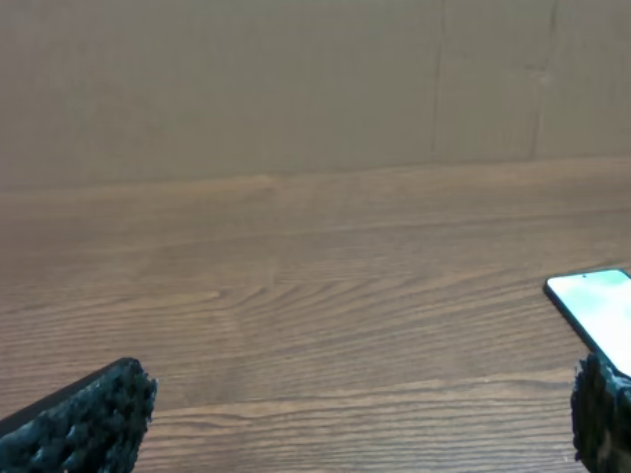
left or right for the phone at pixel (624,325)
right

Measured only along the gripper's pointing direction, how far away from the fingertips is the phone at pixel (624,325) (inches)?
7.8

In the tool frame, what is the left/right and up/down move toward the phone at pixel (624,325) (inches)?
right: 7.6 and down: 5.7

